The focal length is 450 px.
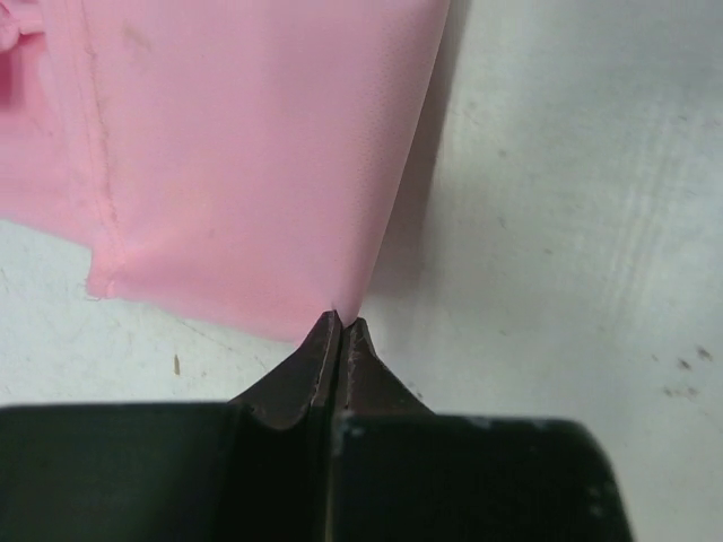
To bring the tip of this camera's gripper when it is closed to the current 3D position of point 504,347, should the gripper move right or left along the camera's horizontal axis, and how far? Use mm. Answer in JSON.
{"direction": "right", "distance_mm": 64}

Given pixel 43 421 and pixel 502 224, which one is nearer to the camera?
pixel 43 421

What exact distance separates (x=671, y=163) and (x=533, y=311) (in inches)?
2.64

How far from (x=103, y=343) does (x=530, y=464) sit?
0.893 feet

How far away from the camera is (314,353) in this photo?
10.6cm

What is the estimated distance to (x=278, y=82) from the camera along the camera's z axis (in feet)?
0.541

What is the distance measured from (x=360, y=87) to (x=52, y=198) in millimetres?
176

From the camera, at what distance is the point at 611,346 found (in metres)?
0.166

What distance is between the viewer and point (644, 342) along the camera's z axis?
0.162 meters

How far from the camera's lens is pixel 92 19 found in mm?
187

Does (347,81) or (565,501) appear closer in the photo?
(565,501)

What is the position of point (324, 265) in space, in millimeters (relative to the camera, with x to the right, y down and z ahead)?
(-14, -4, 178)

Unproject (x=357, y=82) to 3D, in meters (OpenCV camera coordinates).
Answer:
(-0.001, -0.067, 0.153)

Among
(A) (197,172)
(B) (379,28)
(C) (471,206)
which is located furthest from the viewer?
(A) (197,172)

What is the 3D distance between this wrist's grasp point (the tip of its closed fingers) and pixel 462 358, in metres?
0.063

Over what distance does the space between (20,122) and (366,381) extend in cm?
23.4

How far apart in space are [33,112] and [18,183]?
41 mm

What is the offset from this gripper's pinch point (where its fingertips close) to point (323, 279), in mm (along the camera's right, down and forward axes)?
(-9, -16, 30)

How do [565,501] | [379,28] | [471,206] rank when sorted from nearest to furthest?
1. [565,501]
2. [379,28]
3. [471,206]

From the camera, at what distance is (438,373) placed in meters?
0.192

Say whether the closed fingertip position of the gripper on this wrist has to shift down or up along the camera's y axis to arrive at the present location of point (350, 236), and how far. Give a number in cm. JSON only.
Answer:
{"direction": "up", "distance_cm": 3.2}

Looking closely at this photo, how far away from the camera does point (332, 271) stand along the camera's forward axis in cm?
17.6

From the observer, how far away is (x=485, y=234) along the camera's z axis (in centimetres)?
16.8

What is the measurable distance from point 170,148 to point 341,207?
0.086 metres

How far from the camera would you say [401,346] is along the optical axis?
19.3 centimetres

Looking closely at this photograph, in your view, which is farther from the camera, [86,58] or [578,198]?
[86,58]

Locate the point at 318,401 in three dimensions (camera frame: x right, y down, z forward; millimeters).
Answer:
(-7, 22, 79)
